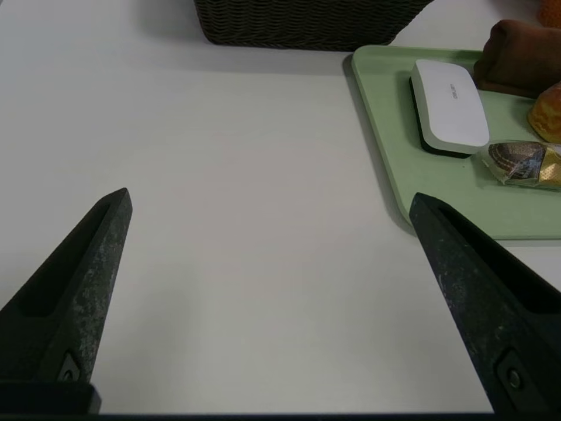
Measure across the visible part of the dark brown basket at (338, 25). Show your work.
Physical span ≈ 23.5 cm
Opposite edges: (201, 25), (406, 25)
Span in pixels = 406 − 201 = 205 px
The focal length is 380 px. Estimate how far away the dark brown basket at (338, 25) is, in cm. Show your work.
Distance from the camera = focal length × physical span / span in pixels = 380 × 23.5 / 205 = 43.6 cm
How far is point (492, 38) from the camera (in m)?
0.418
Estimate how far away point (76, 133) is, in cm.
35.1
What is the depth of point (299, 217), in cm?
31.9
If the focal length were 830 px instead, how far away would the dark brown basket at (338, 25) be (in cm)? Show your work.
Distance from the camera = focal length × physical span / span in pixels = 830 × 23.5 / 205 = 95.1 cm
